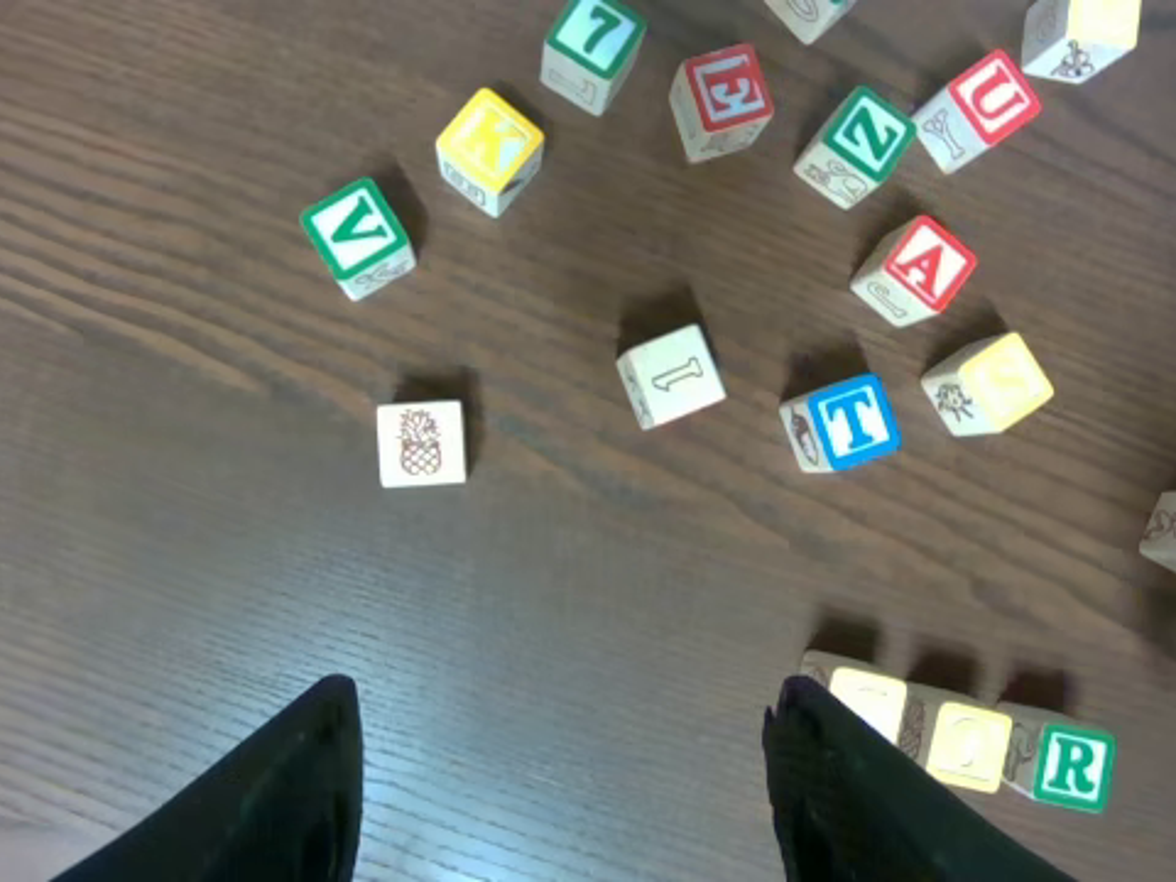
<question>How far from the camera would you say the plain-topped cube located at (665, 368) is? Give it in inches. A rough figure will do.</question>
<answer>Around 12 inches</answer>
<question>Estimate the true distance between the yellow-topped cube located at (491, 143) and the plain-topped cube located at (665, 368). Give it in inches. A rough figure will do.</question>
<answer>Around 4 inches</answer>
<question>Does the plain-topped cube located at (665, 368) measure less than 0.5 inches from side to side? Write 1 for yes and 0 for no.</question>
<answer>0</answer>
